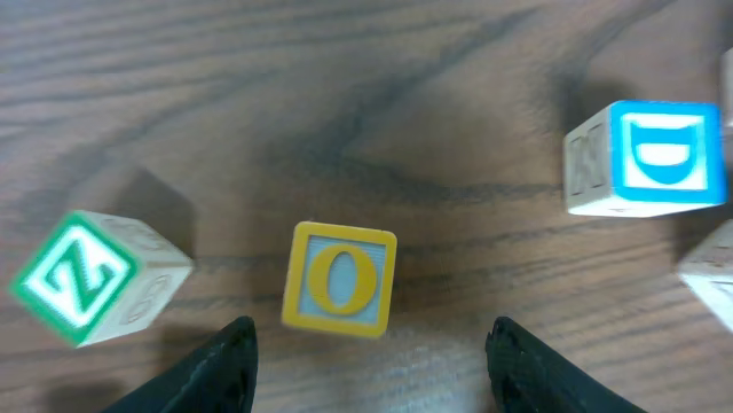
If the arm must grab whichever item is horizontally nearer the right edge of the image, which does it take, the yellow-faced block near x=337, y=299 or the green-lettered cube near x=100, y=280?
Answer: the yellow-faced block
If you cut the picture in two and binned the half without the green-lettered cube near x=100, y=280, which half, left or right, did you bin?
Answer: right
